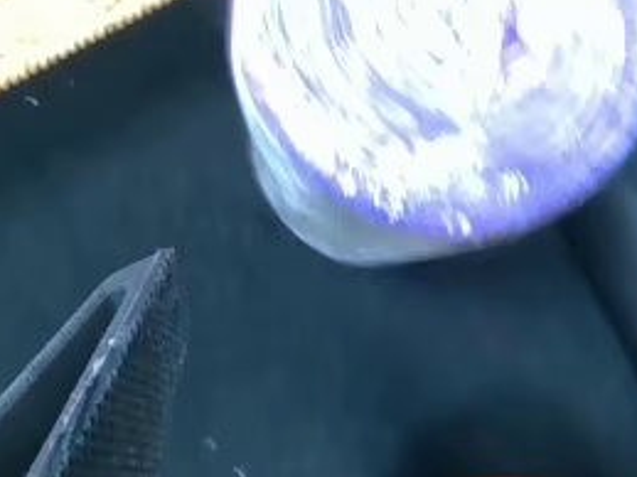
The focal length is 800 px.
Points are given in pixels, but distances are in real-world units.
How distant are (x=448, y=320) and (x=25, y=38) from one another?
0.130 metres

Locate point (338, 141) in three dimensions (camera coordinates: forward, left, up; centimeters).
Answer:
(11.4, -0.3, 1.4)

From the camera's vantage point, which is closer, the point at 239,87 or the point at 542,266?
the point at 239,87

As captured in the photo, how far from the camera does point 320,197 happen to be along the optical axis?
4.86 inches

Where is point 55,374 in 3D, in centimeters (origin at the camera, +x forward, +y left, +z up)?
(10.0, 3.2, -1.7)

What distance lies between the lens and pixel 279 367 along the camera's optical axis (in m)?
0.217

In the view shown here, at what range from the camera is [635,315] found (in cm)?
20.4

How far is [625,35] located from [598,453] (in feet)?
0.470

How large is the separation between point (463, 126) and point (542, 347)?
0.123 metres

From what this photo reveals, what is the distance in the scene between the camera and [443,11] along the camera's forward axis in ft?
0.366

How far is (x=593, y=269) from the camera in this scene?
0.215 meters

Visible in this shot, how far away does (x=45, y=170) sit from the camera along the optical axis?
0.221 meters

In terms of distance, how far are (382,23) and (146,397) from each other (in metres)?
0.062

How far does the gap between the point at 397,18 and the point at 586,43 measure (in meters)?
0.027

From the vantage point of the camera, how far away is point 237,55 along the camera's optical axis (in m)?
0.119

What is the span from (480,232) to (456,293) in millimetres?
106

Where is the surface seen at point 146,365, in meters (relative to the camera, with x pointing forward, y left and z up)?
(0.113, 0.023, -0.018)

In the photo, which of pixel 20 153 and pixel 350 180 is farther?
pixel 20 153

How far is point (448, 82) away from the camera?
112mm

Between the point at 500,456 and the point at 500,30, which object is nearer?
the point at 500,30

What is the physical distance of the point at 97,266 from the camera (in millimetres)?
219
